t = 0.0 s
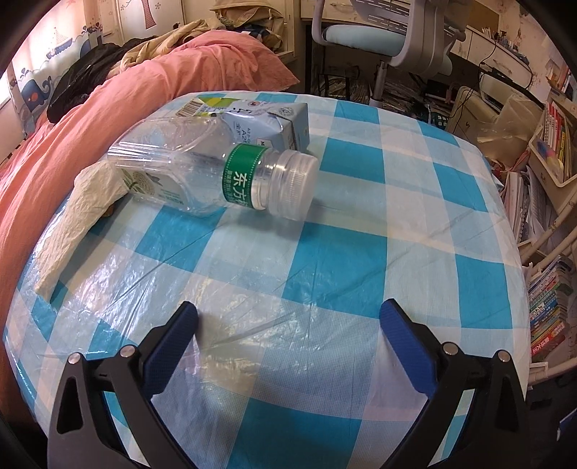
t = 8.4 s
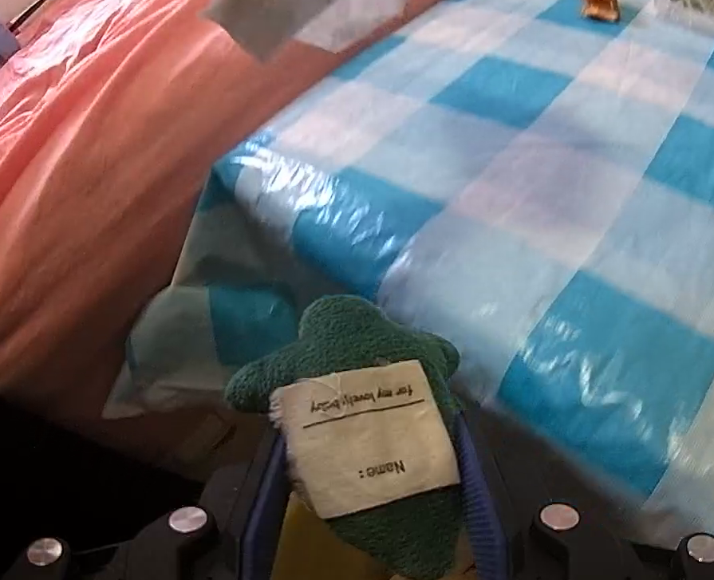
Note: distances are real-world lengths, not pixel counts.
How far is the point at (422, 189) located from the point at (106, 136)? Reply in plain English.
That's roughly 0.191 metres.
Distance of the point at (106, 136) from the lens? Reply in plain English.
The depth is 0.253 metres.
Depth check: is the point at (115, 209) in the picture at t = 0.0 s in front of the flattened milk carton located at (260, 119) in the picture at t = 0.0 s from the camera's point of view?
No.
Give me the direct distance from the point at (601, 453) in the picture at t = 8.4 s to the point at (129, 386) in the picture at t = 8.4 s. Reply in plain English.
It's about 0.286 metres.
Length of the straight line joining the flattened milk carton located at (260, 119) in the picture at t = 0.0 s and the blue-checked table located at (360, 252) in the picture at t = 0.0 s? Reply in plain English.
Straight line: 0.110 metres.
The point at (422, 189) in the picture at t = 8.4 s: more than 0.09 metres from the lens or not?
Yes.
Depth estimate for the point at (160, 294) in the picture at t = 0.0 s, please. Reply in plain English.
The depth is 0.116 metres.
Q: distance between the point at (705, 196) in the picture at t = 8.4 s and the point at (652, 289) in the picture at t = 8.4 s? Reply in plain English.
Just about 0.054 metres.
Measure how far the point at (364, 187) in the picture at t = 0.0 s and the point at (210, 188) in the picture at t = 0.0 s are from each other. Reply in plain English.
roughly 0.112 metres
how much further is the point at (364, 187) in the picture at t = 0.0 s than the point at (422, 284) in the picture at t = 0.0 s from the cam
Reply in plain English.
Approximately 0.045 metres.
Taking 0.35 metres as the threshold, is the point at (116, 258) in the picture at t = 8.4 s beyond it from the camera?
No.
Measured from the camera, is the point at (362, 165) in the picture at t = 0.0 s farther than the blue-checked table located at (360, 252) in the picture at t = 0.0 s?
Yes.
